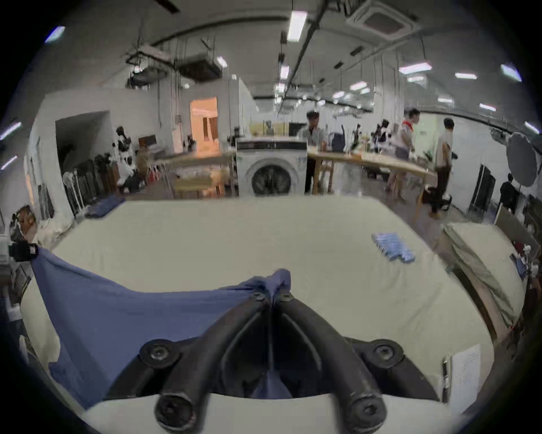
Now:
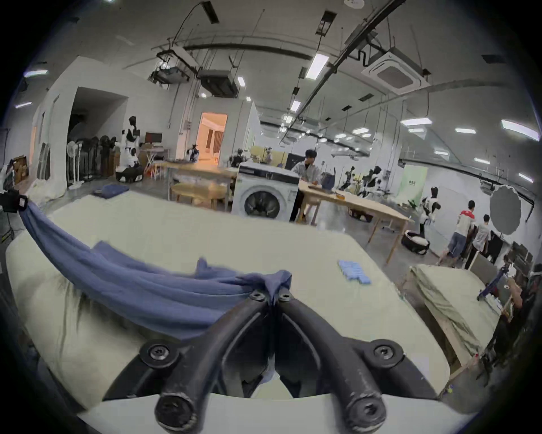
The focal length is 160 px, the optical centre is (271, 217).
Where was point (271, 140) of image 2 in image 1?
[268, 113]
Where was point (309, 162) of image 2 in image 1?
[313, 125]
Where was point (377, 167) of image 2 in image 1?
[384, 120]
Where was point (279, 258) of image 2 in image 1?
[301, 245]
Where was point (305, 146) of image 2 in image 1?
[304, 112]
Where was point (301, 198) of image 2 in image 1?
[312, 165]
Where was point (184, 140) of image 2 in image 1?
[179, 135]
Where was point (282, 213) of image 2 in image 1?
[295, 186]
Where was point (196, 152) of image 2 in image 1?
[192, 142]
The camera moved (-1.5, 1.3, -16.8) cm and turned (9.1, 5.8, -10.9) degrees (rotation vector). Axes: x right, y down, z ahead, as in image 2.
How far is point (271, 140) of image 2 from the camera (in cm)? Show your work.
Match in image 1: (268, 113)
Lens distortion: too large to triangulate
Depth ≈ 798.8 cm
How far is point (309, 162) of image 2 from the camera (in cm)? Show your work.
Match in image 1: (313, 125)
Lens distortion: too large to triangulate
Depth ≈ 270.0 cm
